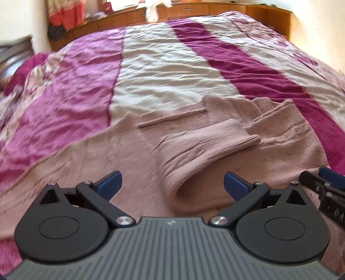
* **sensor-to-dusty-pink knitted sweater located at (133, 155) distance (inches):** 9.2
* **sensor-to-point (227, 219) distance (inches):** 2.4
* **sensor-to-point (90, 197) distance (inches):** 2.9
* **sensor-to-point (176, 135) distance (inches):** 9.2
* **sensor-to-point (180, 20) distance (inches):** 36.0
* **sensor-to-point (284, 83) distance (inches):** 12.5
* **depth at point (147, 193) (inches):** 7.4
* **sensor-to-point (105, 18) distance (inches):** 61.7
